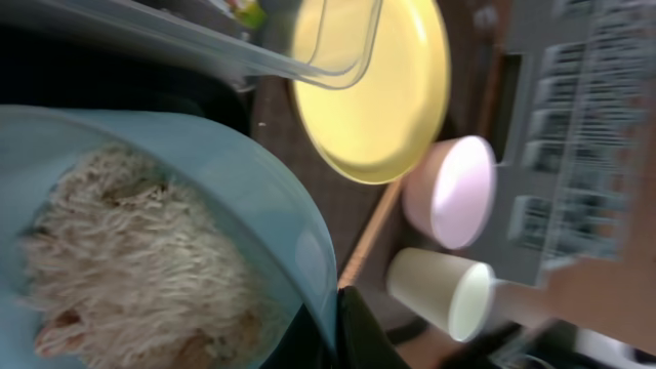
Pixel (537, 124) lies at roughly 41.1 cm from the camera.
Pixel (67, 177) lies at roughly 10.3 cm from the camera.
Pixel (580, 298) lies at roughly 87.2 cm from the camera.
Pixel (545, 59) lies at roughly 40.8 cm from the camera.
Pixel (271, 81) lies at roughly 23.4 cm from the camera.
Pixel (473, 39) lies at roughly 39.6 cm from the camera.
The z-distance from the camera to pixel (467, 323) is 32.0 cm.
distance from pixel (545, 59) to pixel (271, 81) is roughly 36.4 cm
